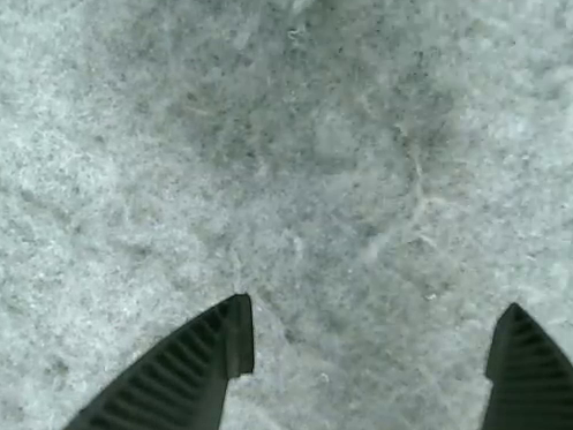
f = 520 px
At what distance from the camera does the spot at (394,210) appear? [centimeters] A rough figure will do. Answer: It's 16 cm away.
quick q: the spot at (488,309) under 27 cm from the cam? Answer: yes
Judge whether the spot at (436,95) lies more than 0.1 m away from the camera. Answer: yes
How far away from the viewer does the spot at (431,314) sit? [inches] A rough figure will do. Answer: Estimated at 7 in.
